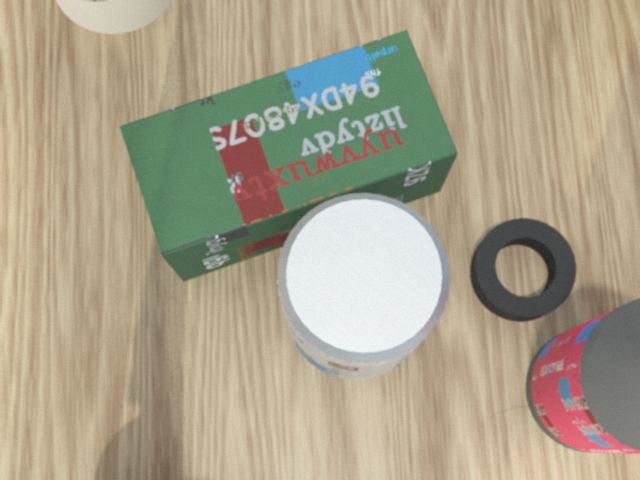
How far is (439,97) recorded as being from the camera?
1.700ft

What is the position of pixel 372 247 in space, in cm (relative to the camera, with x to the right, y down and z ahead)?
(2.2, 0.3, 38.6)

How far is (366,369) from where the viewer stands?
0.41 m

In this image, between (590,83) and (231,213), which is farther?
(590,83)

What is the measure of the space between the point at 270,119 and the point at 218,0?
0.13 meters

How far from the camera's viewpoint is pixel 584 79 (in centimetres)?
52.1

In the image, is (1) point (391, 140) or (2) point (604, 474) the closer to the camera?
(1) point (391, 140)

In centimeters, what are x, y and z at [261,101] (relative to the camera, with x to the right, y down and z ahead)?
(-2.9, -6.8, 44.4)

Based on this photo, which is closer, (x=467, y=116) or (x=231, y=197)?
(x=231, y=197)

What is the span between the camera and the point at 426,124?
1.447ft

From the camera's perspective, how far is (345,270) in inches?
15.12

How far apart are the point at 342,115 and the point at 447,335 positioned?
0.441 ft

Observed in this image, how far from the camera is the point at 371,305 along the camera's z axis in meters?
0.38

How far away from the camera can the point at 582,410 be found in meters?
0.39

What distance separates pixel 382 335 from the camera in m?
0.38

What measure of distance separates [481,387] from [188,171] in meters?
0.19

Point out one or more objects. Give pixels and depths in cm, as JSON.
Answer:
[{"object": "can", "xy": [362, 284], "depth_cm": 38.3}]

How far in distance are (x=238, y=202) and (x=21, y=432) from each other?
174mm
